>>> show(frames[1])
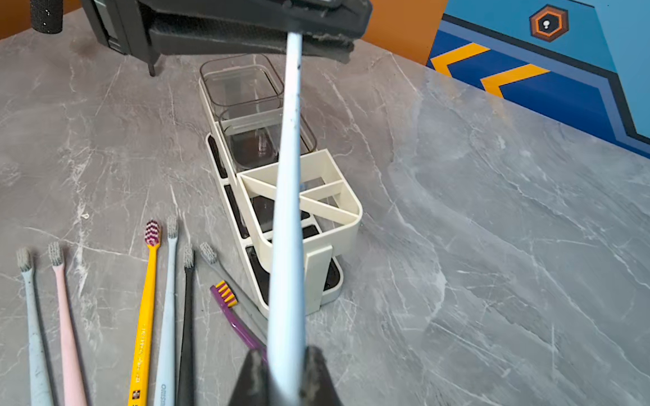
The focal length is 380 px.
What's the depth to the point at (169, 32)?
0.130 m
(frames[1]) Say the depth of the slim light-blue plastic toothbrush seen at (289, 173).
0.127 m
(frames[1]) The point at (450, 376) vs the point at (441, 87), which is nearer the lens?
the point at (450, 376)
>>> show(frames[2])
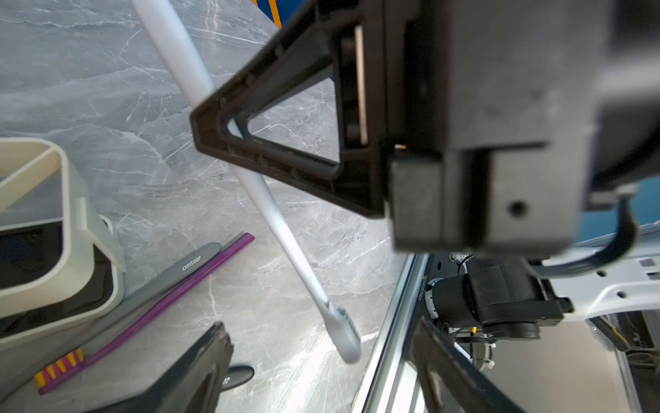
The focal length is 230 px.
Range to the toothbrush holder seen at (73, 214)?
0.126 m
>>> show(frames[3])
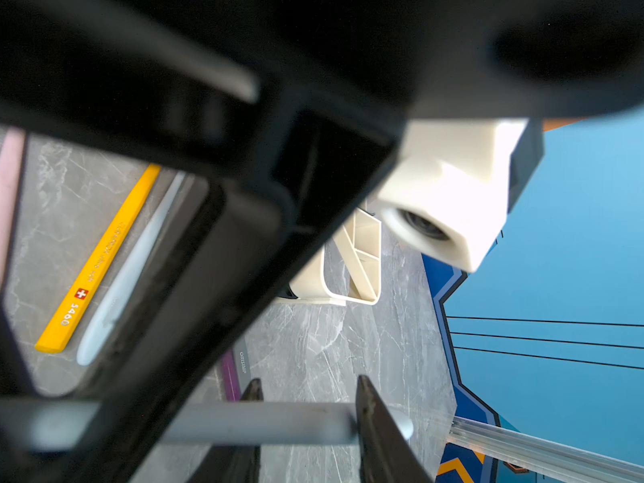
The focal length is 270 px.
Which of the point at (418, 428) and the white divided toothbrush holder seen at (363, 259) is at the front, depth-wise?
the white divided toothbrush holder seen at (363, 259)
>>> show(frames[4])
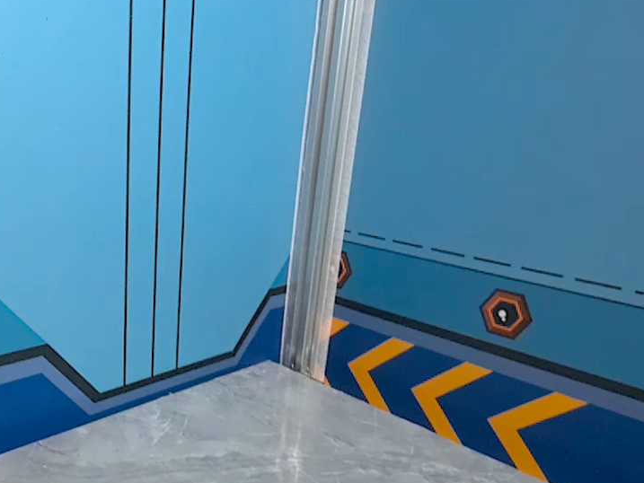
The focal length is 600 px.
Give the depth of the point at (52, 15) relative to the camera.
0.461 m
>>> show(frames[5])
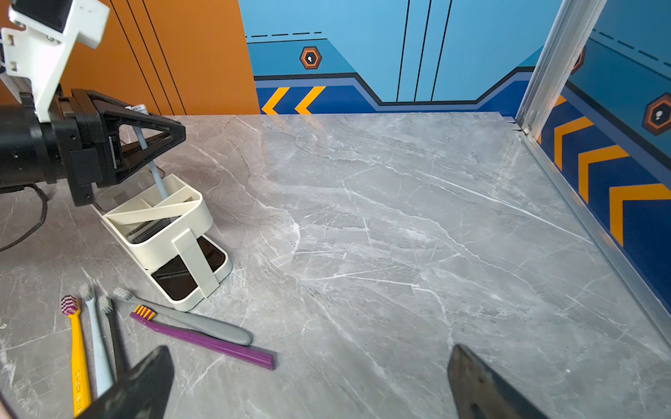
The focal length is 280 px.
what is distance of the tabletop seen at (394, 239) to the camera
0.385 m
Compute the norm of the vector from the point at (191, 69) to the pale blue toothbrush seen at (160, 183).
0.442 m
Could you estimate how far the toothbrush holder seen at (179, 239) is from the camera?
0.261 m
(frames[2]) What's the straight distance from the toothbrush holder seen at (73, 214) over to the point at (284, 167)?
0.130 m
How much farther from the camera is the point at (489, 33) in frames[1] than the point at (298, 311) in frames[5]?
0.248 m
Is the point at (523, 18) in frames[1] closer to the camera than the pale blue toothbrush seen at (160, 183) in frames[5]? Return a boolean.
false
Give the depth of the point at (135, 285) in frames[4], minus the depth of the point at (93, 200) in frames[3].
0.393 m
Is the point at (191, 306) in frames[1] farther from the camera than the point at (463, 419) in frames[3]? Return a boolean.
false
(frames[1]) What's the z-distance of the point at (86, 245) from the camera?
0.361 m
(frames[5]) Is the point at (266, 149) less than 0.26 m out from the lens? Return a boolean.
false
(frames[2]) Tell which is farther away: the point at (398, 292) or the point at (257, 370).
the point at (398, 292)
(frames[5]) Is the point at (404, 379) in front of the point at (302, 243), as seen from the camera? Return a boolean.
true
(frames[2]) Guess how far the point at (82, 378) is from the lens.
0.173 m
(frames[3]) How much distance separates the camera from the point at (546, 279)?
0.523 m
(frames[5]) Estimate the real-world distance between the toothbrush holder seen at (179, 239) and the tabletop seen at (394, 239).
0.263 m
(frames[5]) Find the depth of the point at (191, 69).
0.605 m
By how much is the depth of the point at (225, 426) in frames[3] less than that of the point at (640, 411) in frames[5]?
0.198 m
